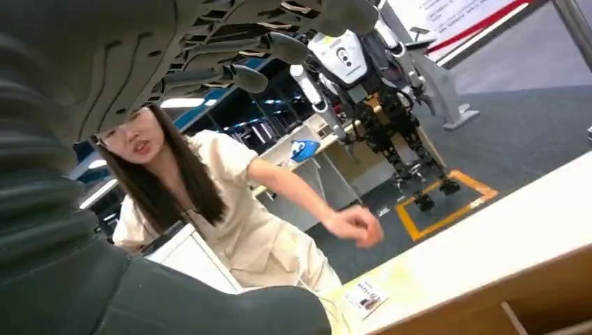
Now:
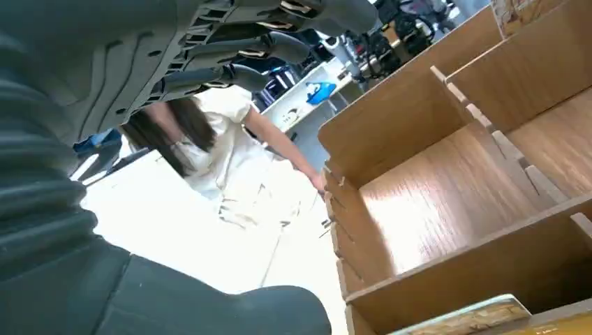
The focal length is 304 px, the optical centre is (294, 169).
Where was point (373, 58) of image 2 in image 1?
[358, 120]
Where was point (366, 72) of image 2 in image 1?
[352, 135]
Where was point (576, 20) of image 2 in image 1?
out of view
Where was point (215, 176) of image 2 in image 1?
[224, 246]
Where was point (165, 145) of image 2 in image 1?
[174, 210]
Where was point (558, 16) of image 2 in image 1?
out of view
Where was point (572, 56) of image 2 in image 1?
out of view
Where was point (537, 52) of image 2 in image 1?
out of view
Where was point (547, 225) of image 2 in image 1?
out of view
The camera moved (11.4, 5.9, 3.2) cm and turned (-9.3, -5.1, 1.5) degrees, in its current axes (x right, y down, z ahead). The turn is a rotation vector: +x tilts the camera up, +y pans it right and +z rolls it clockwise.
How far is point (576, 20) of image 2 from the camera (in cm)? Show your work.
Match in image 1: out of view, so can't triangulate
Estimated depth ≈ 15.6 cm
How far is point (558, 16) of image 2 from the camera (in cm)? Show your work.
Match in image 1: out of view, so can't triangulate
Estimated depth ≈ 15.6 cm
